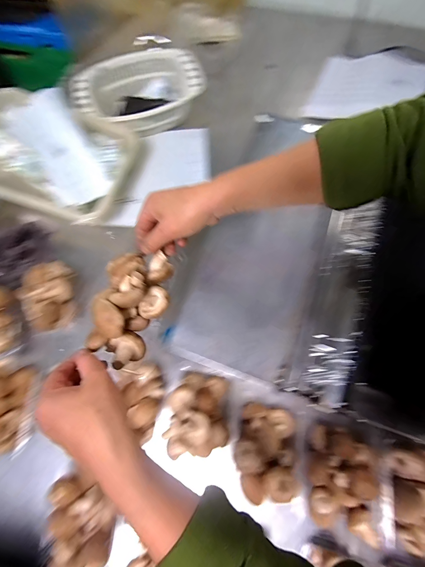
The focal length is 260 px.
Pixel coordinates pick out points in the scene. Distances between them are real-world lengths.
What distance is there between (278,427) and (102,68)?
0.934 meters

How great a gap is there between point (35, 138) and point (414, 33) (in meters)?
1.139

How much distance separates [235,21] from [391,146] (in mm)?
853

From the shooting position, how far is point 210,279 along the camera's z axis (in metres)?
0.406

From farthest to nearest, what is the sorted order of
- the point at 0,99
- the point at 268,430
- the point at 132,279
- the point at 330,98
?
the point at 330,98, the point at 0,99, the point at 268,430, the point at 132,279

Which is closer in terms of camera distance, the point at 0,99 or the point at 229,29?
the point at 0,99

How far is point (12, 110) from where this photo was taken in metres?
0.594

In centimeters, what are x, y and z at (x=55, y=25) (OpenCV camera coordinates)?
(-46.4, -76.3, 76.1)

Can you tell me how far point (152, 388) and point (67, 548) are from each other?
0.269m

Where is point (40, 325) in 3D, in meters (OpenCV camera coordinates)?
(-0.352, 0.086, 0.524)

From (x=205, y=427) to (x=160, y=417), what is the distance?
0.090m

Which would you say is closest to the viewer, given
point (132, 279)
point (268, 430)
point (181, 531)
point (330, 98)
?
point (181, 531)

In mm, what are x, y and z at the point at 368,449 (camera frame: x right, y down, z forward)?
(269, 285, 441)

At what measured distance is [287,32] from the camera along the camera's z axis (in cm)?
85.1

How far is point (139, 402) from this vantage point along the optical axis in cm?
47.7

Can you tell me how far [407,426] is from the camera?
0.391m

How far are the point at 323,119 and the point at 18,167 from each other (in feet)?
2.534

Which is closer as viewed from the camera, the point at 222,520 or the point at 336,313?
the point at 222,520

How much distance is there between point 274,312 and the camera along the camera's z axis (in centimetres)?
39.3

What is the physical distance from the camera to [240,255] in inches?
16.03

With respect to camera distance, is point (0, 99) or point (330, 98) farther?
point (330, 98)

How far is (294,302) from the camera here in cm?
39.7

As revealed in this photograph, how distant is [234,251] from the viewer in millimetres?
406
